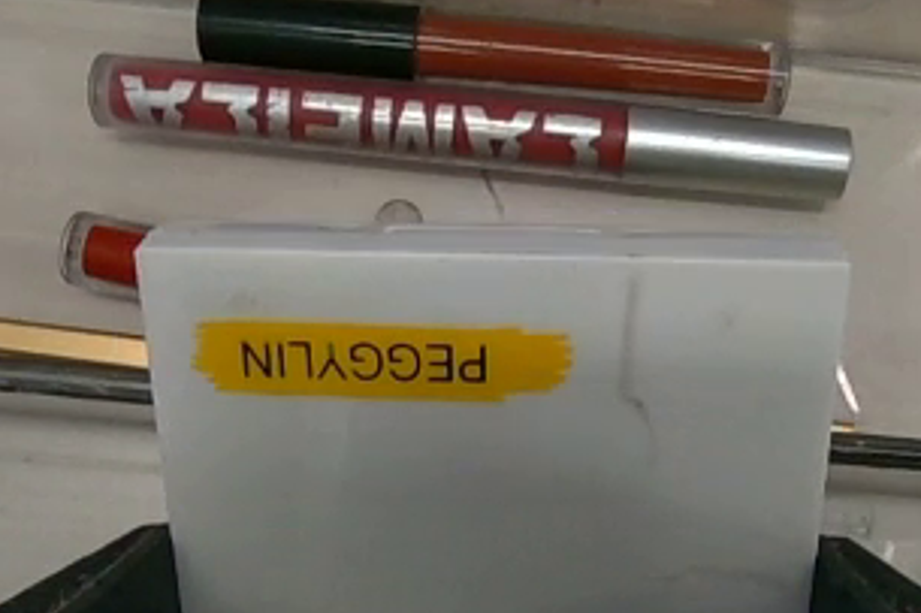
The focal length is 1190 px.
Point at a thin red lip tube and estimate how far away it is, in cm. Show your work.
Position in the image: (282, 31)
Endpoints: (199, 24), (785, 77)
Apparent span = sqrt((785 - 199)^2 + (77 - 24)^2) = 588 px
True span ≈ 10.3 cm
Distance from the camera = focal length * true span / apparent span = 1190 * 10.3 / 588 = 20.8 cm
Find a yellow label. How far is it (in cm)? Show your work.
Position in the image: (288, 360)
Endpoints: (197, 356), (569, 366)
Apparent span = sqrt((569 - 197)^2 + (366 - 356)^2) = 372 px
True span ≈ 3.8 cm
Distance from the camera = focal length * true span / apparent span = 1190 * 3.8 / 372 = 12.2 cm
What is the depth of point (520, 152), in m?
0.204
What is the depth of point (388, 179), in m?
0.215
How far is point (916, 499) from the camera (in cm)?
21.2
